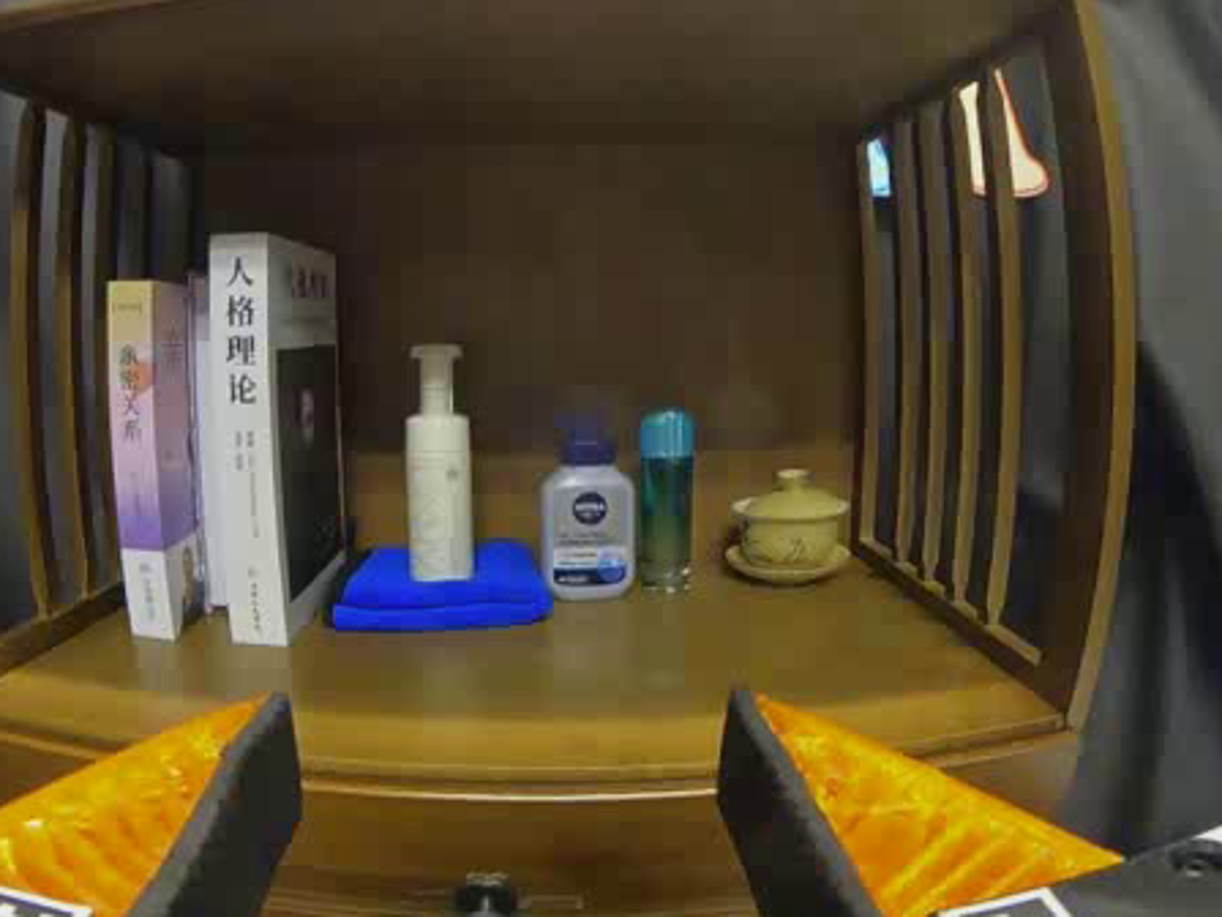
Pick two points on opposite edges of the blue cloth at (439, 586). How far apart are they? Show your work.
Actual size ≈ 12.0 cm
Opposite edges: (343, 593), (541, 580)
Size in the image = √((541 − 343)² + (593 − 580)²) = 198 px
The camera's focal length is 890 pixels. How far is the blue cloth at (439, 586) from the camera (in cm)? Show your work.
Depth = focal length × actual size ÷ size in the image = 890 × 12.0 ÷ 198 = 53.9 cm
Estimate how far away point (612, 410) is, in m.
0.669
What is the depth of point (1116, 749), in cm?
87.5
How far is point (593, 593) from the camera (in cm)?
56.2
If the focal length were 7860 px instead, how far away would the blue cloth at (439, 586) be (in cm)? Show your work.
Depth = focal length × actual size ÷ size in the image = 7860 × 12.0 ÷ 198 = 476.4 cm
